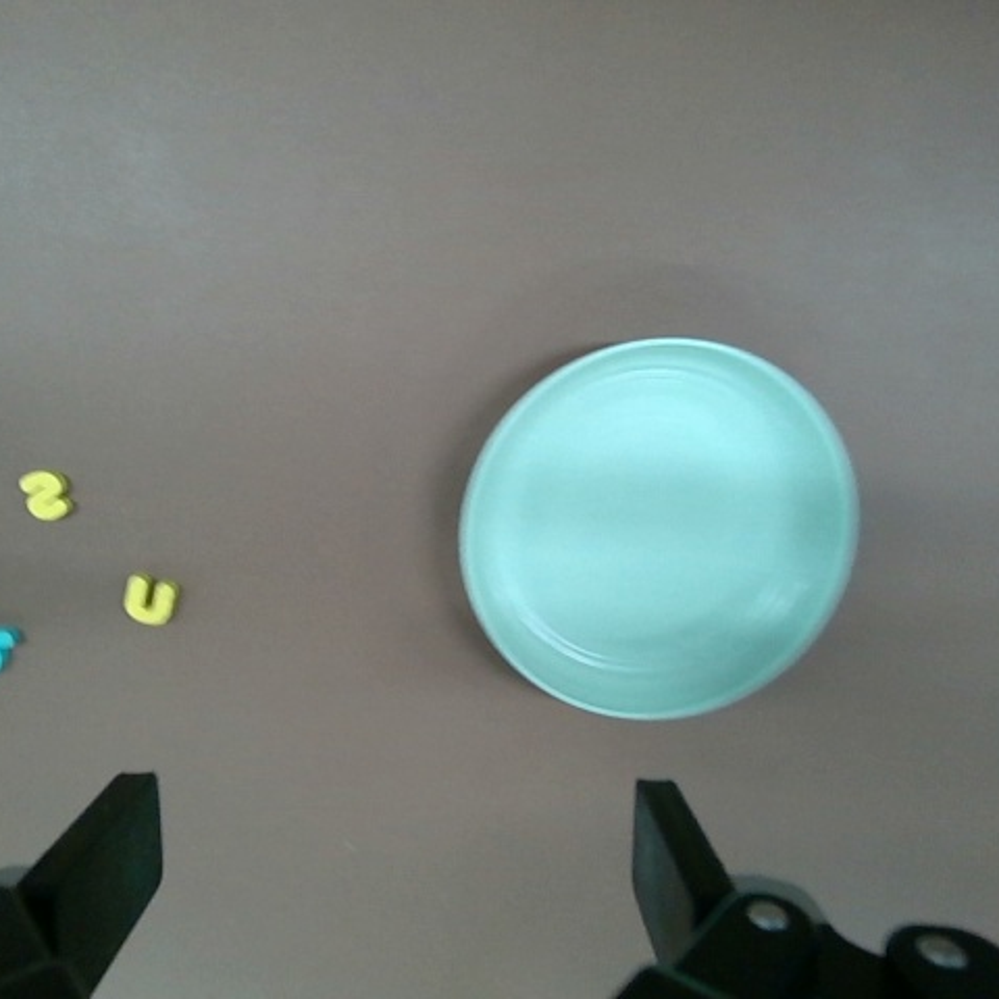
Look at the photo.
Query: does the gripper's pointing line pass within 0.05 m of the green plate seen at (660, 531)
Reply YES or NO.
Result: NO
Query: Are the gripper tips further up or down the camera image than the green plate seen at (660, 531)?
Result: Down.
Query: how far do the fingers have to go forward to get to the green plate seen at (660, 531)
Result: Roughly 26.4 cm.
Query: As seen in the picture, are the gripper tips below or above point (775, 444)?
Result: Below.
